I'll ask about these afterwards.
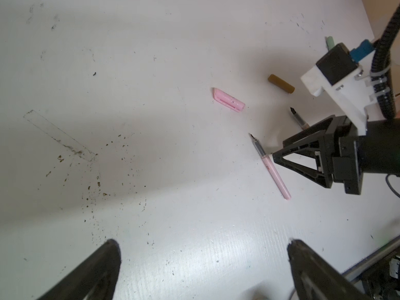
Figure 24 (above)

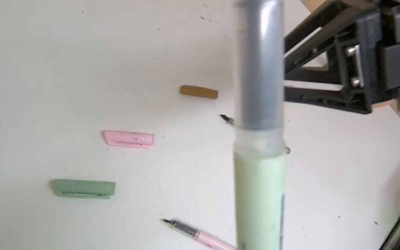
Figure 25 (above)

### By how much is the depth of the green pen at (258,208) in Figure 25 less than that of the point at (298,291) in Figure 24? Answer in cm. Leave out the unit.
2.1

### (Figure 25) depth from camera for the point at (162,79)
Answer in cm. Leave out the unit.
46.1

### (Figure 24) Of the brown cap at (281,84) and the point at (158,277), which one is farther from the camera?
brown cap at (281,84)

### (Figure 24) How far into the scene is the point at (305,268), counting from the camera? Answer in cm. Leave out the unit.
7.8

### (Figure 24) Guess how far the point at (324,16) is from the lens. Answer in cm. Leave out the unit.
43.7

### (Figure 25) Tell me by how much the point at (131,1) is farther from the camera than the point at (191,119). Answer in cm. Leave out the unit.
9.4

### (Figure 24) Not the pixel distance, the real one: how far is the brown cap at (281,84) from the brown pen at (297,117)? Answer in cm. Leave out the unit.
6.9

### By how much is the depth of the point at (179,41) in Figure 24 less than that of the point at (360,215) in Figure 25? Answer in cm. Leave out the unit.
14.3

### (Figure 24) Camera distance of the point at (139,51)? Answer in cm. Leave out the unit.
26.1

